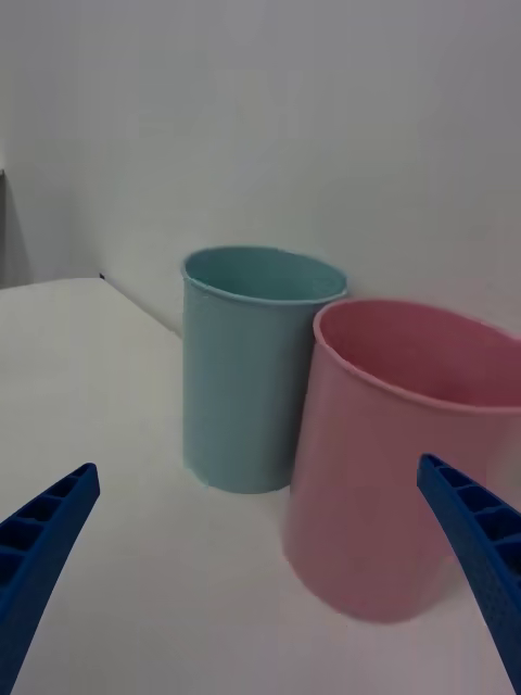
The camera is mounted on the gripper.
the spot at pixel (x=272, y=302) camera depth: 33.8cm.
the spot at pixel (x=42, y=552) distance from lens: 9.9cm.
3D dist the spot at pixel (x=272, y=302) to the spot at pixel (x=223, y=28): 37.8cm.
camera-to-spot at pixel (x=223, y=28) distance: 49.5cm.
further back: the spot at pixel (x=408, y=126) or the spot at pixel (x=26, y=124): The spot at pixel (x=26, y=124).
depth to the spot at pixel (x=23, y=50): 98.5cm.
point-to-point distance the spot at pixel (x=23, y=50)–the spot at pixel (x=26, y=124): 17.1cm.
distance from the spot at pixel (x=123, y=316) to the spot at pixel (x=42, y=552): 71.5cm.
